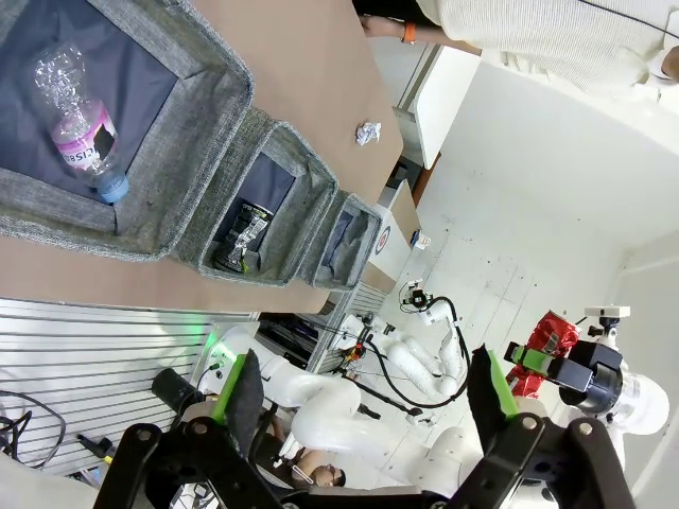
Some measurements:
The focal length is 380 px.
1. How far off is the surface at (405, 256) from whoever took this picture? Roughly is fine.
Approx. 2.9 meters
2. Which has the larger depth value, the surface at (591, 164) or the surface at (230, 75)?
The surface at (591, 164)
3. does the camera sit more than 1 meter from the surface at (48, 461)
No
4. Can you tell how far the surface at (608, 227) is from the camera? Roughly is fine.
Approx. 3.0 meters
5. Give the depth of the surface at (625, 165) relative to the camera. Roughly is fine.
Approx. 2.1 meters
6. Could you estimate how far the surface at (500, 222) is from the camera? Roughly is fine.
Approx. 3.5 meters
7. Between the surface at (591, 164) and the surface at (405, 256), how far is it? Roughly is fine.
Approx. 1.6 meters
